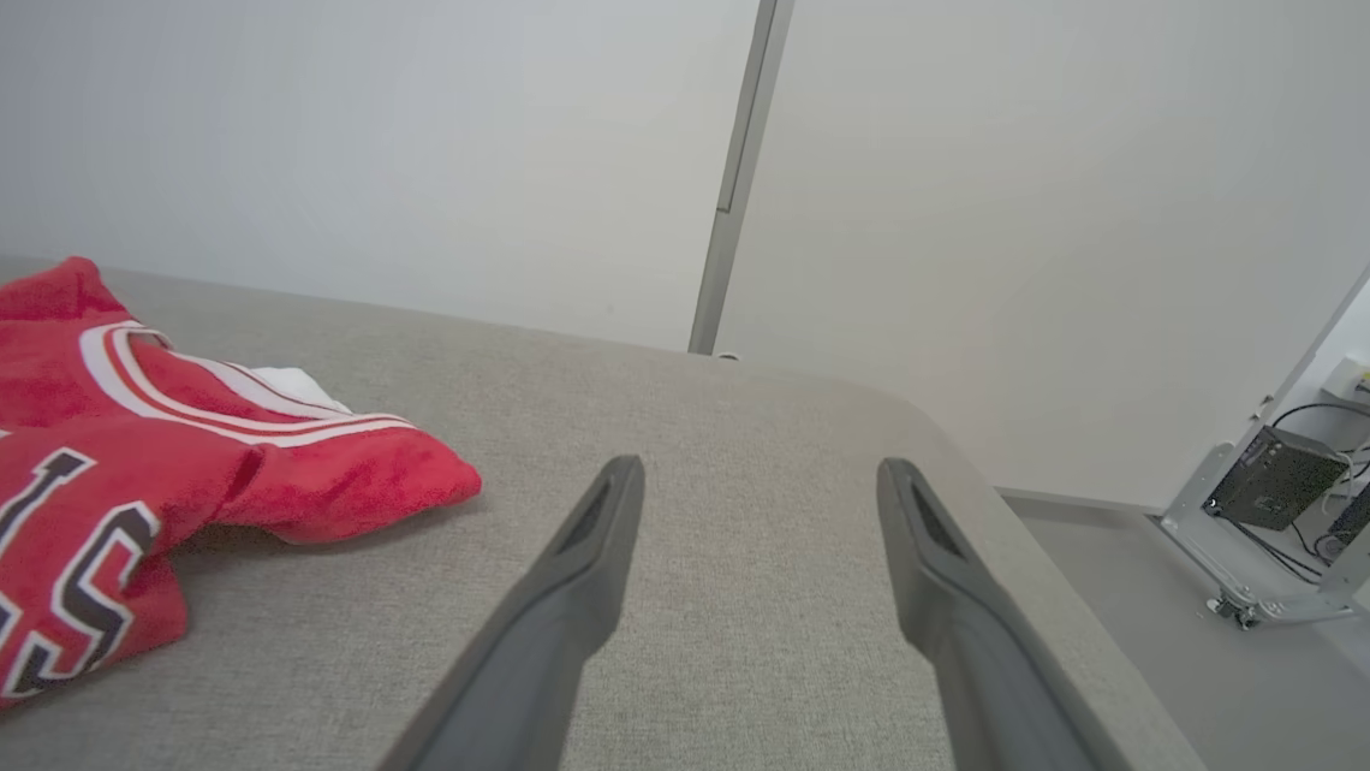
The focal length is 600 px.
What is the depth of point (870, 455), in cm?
43.3
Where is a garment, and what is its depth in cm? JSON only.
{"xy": [148, 445], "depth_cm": 19.0}
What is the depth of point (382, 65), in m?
0.54
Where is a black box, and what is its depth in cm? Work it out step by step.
Pixel: (1286, 469)
Opposite edges: (1246, 524), (1312, 439)
Size in the image = sqrt((1312 - 1246)^2 + (524 - 439)^2) = 108 px
Physical size ≈ 20.3 cm
Depth = focal length * physical size / size in the image = 600 * 20.3 / 108 = 112.8 cm
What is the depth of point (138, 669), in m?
0.18
